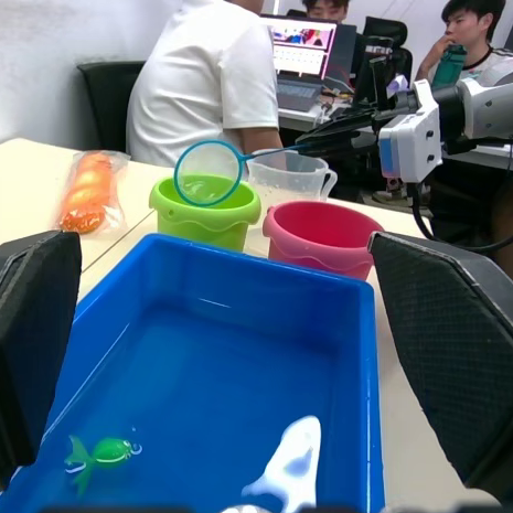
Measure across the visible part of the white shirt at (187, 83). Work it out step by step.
Actual size ≈ 32.4 cm
Edge pixels: (136, 83), (276, 83)
Apparent size = 276 − 136 = 140 px
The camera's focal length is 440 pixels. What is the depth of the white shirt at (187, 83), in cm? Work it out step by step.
Depth = focal length × actual size ÷ apparent size = 440 × 32.4 ÷ 140 = 101.8 cm
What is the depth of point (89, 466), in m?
0.253
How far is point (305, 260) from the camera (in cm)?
36.7
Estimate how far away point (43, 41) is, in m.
0.874
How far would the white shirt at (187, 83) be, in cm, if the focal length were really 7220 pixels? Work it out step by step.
Depth = focal length × actual size ÷ apparent size = 7220 × 32.4 ÷ 140 = 1670.9 cm
